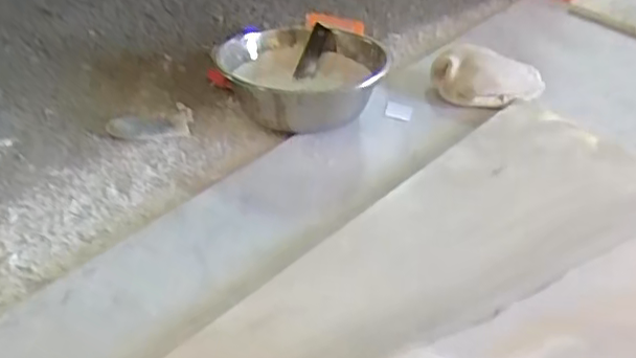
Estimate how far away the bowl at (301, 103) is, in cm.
58.7
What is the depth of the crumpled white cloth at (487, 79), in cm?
63.8
